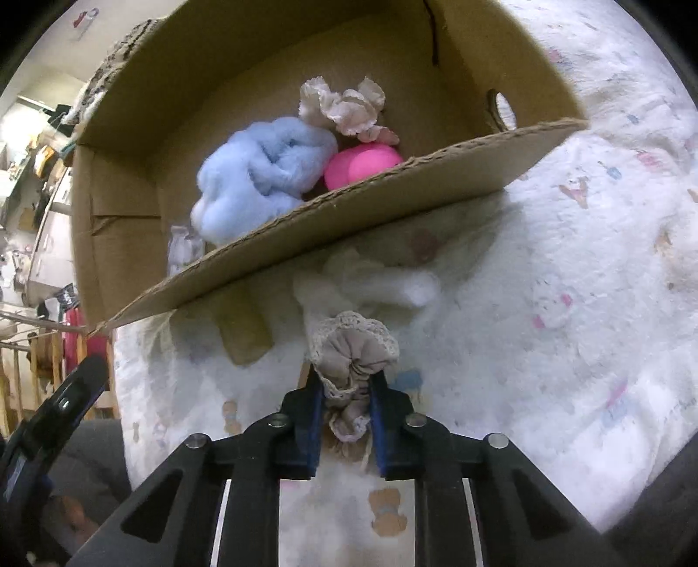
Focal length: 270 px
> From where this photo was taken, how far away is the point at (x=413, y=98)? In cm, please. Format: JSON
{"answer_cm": 12.8}
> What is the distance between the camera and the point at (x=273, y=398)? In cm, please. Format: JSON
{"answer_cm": 15.2}
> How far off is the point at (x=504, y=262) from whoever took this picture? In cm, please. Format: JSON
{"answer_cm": 10.2}
